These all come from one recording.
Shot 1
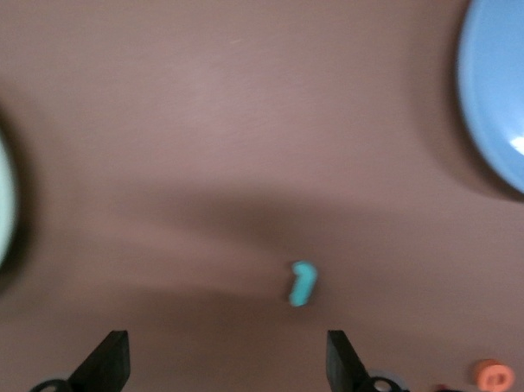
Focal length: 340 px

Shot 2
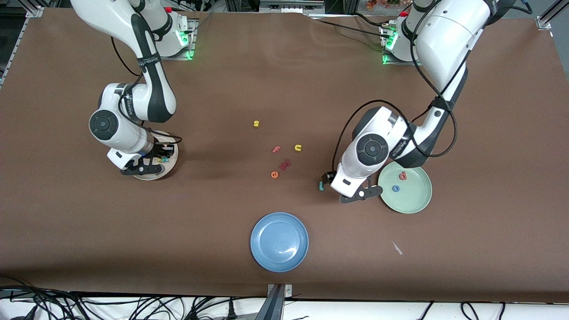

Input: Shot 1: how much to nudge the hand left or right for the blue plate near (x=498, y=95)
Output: Right 176 millimetres.
